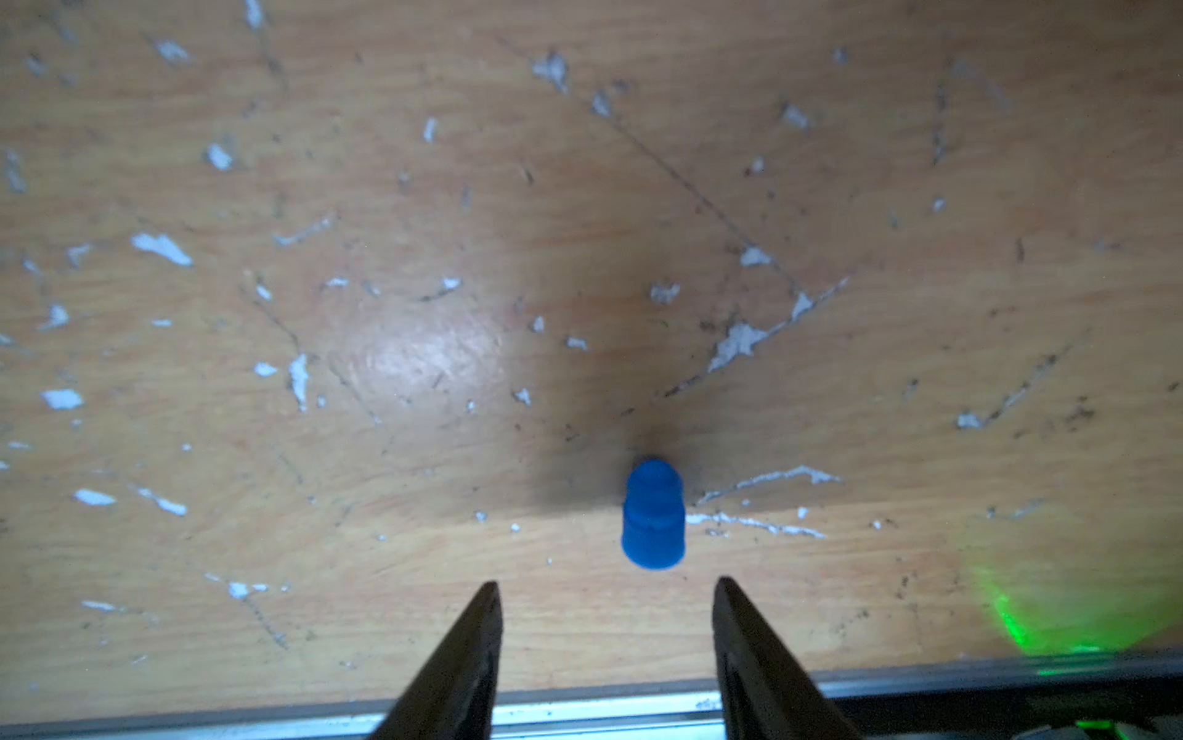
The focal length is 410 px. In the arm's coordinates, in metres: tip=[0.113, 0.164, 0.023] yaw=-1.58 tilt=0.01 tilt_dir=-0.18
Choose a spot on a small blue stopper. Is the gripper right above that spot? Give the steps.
Small blue stopper: at (655, 507)
Going straight down, the gripper lands at: (601, 536)
Offset right in the image ≈ 0.012 m
Offset up in the image ≈ 0.020 m
Image right, in the arm's axes = (cos(yaw), sin(yaw)) = (cos(-1.58), sin(-1.58)) = (-0.009, -1.000)
Image up, in the arm's axes = (-sin(yaw), cos(yaw)) = (1.000, -0.009)
Move = offset right × image right + offset up × image up = 0.012 × (-0.009, -1.000) + 0.020 × (1.000, -0.009) = (0.020, -0.012) m
New position = tip + move = (0.113, 0.164) + (0.020, -0.012) = (0.133, 0.152) m
Distance to move = √(0.020² + (-0.012)²) = 0.023 m
Lined up (within 0.02 m)? 0.023 ≥ 0.02, so no
